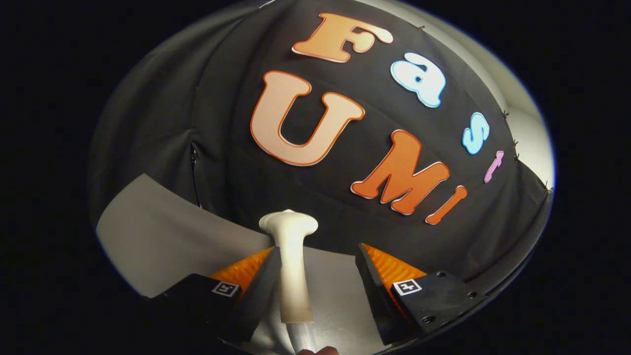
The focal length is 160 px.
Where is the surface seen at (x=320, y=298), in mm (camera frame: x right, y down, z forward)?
(2, 204, 191)

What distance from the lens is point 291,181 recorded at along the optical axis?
2.086 feet

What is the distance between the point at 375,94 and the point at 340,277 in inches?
22.99

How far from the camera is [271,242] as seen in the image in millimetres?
251

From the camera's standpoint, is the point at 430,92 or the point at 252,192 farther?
the point at 252,192

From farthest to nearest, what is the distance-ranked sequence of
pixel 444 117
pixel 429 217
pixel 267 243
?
pixel 429 217, pixel 444 117, pixel 267 243

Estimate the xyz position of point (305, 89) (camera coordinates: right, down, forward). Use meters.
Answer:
(-0.046, -0.346, 0.435)

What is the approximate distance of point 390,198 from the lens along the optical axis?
2.071 ft

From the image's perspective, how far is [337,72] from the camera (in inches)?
15.68

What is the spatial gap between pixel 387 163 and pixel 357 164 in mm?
114

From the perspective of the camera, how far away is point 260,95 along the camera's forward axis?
0.45 m

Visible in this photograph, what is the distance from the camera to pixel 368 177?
1.940ft

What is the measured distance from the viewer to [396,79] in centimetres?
39.7

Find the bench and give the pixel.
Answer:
(162, 236)

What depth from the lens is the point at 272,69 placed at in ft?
1.28

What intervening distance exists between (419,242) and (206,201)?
1.24 meters

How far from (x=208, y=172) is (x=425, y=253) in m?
1.43

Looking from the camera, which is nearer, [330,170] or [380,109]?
[380,109]
